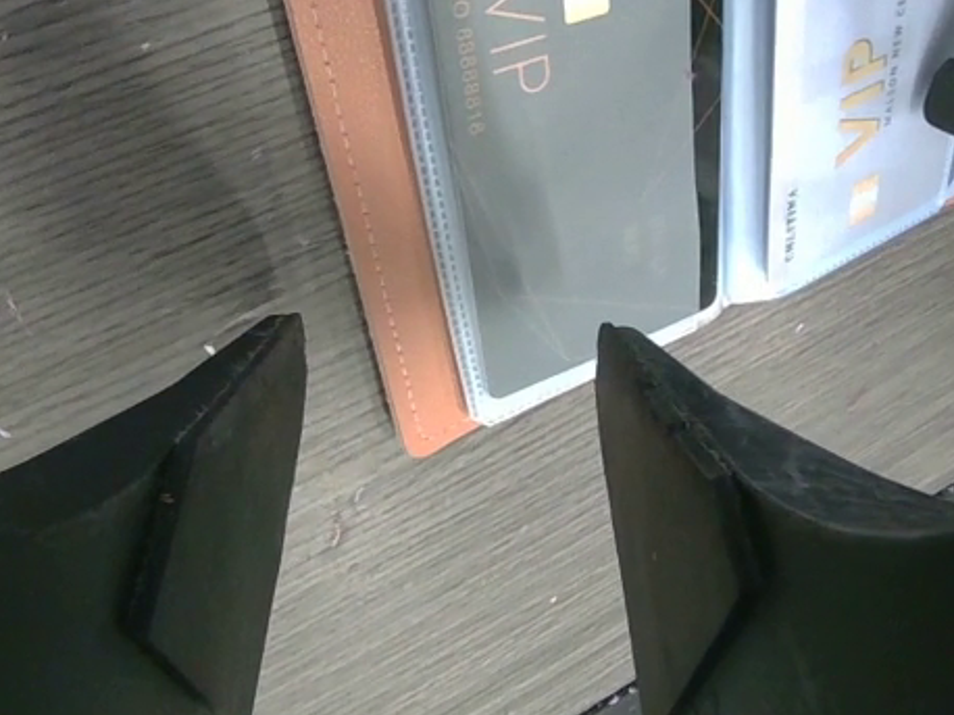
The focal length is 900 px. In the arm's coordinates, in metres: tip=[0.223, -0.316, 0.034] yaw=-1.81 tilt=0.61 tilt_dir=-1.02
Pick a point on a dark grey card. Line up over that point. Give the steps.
Dark grey card: pixel (563, 5)
Where the gripper would land: (413, 304)
Offset right in the image ≈ 0.026 m
Offset up in the image ≈ 0.051 m
Image right, in the arm's axes = (cos(yaw), sin(yaw)) = (cos(-1.81), sin(-1.81)) = (-0.237, -0.972)
Image up, in the arm's axes = (-sin(yaw), cos(yaw)) = (0.972, -0.237)
Move = offset right * image right + offset up * image up = 0.026 * (-0.237, -0.972) + 0.051 * (0.972, -0.237) = (0.043, -0.037) m
New position = tip + move = (0.223, -0.316) + (0.043, -0.037) = (0.266, -0.353) m
Distance to move = sqrt(0.043^2 + (-0.037)^2) = 0.057 m
Already lined up (within 0.02 m)? 0.057 >= 0.02, so no
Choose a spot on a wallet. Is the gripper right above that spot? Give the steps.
Wallet: pixel (594, 171)
Where the gripper would land: (413, 304)
Offset right in the image ≈ 0.034 m
Offset up in the image ≈ 0.021 m
Image right, in the arm's axes = (cos(yaw), sin(yaw)) = (cos(-1.81), sin(-1.81)) = (-0.237, -0.972)
Image up, in the arm's axes = (-sin(yaw), cos(yaw)) = (0.972, -0.237)
Move = offset right * image right + offset up * image up = 0.034 * (-0.237, -0.972) + 0.021 * (0.972, -0.237) = (0.012, -0.038) m
New position = tip + move = (0.223, -0.316) + (0.012, -0.038) = (0.235, -0.354) m
Distance to move = sqrt(0.012^2 + (-0.038)^2) = 0.040 m
Lined up (within 0.02 m)? 0.040 >= 0.02, so no
